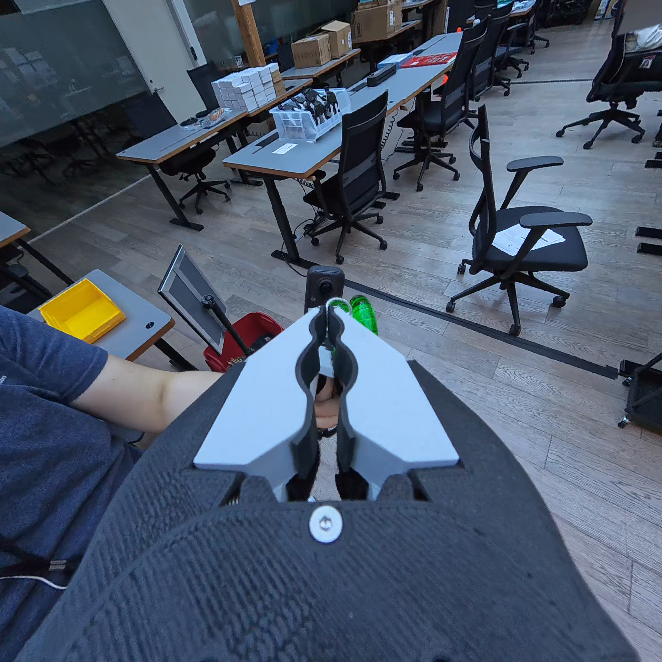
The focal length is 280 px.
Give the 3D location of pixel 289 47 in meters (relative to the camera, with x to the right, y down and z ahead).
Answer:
(-0.610, -4.195, 4.114)

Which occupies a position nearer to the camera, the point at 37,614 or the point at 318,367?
the point at 318,367

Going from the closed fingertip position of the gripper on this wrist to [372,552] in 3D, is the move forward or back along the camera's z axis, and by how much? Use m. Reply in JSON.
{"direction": "back", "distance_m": 0.107}

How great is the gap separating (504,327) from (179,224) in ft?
11.46

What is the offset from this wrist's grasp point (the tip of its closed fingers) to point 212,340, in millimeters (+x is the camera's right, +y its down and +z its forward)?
(-399, 46, 787)

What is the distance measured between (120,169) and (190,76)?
72.80 inches

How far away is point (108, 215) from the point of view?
384.2 centimetres

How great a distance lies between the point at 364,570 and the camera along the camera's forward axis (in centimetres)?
4.5

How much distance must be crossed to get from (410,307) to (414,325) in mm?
161

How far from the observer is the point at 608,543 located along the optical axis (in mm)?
1033

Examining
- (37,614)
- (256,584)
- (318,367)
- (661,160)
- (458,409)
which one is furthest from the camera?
(661,160)

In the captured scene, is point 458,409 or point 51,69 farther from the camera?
point 51,69

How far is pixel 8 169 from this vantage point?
11.182 feet

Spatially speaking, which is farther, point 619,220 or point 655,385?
point 619,220

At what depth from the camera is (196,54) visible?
446.2cm

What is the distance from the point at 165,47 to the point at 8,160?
273.6 cm

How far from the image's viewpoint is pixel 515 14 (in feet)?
12.14

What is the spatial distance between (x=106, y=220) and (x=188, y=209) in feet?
4.15

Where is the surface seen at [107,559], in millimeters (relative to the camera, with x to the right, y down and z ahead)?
(-40, 40, 49)

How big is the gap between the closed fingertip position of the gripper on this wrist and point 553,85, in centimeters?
595.2

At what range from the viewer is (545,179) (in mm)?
2539

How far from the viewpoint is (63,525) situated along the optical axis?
293 millimetres

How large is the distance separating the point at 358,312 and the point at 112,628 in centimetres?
15.1

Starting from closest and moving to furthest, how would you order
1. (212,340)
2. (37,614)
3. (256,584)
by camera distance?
(256,584)
(37,614)
(212,340)

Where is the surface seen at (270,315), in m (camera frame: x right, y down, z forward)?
(-0.455, -0.119, 2.099)

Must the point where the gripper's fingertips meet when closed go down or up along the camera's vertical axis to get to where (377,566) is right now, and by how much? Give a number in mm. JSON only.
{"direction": "down", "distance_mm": 51}

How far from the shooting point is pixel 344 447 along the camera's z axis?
7.5 centimetres
